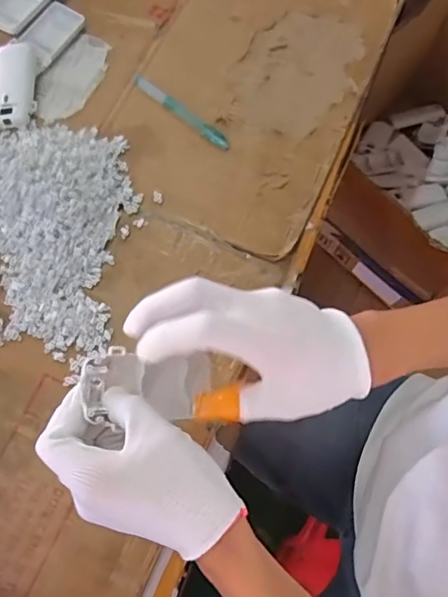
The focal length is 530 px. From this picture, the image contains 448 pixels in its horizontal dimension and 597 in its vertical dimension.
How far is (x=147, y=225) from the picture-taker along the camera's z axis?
512 mm

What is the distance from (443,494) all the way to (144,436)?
0.783 ft

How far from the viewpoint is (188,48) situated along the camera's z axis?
587mm

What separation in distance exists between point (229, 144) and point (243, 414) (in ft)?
1.022

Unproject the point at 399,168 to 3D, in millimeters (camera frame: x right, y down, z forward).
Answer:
(278, -202, 883)

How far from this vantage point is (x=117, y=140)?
532mm

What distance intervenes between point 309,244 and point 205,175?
0.404 ft

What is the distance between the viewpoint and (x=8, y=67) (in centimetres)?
54.8

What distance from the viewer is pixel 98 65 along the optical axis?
1.910 feet

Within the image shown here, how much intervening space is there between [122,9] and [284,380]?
0.503 meters

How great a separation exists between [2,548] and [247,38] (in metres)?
0.559

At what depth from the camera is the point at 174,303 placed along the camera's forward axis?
0.313 m

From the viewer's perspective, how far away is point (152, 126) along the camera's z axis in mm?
543

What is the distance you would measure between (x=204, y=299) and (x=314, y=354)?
0.073 metres

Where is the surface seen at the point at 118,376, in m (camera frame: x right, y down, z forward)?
(-0.070, 0.053, 0.341)

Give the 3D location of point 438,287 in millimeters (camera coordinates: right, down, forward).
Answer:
(296, -9, 755)

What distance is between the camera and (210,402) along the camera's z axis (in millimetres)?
315

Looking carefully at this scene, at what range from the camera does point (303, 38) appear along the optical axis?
1.957 ft
